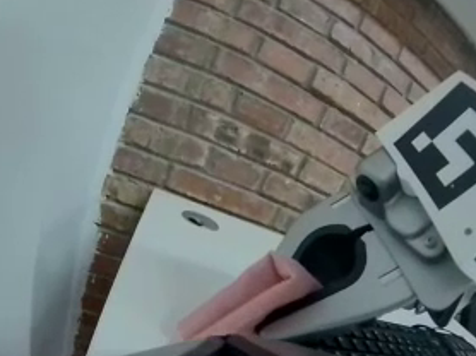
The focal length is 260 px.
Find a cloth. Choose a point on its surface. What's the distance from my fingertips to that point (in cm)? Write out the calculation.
Where the fingertips would meet: at (235, 332), depth ≈ 11.0 cm
Cloth: at (238, 300), depth ≈ 16.0 cm
Ahead = object depth − fingertip depth = 16.0 − 11.0 = 5.0 cm
Right of the fingertips ≈ 0.6 cm
Down from the fingertips ≈ 0.2 cm
Total distance = √(ahead² + right² + down²) = √(5.0² + 0.6² + 0.2²) = 5.0 cm
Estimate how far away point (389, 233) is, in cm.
14.0
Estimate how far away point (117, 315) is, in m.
0.176
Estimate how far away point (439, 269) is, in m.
0.110
